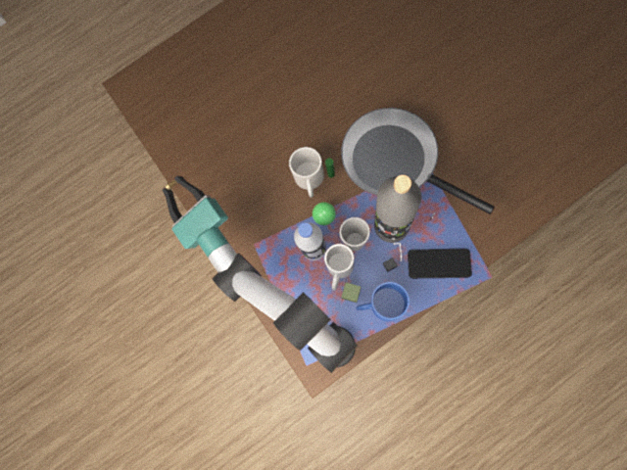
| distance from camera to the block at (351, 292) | 107 cm. |
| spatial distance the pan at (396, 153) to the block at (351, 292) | 38 cm. |
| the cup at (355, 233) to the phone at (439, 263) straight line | 22 cm. |
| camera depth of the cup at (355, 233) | 114 cm. |
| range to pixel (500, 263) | 174 cm. |
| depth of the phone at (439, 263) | 109 cm. |
